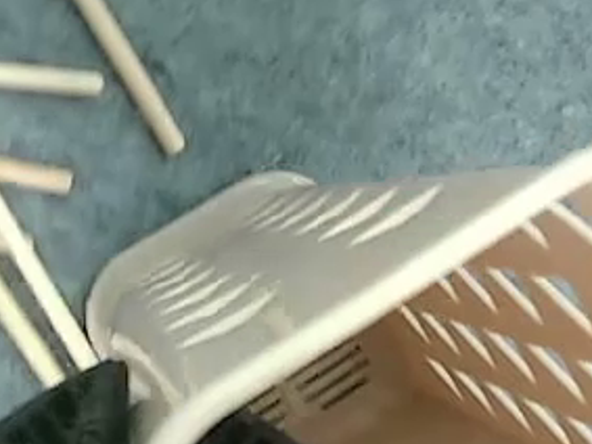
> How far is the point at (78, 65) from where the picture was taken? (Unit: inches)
10.0 in
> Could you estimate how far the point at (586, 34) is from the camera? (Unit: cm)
30.4 cm
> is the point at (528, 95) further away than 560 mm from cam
No
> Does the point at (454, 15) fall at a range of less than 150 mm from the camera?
No
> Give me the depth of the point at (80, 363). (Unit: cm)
24.6 cm
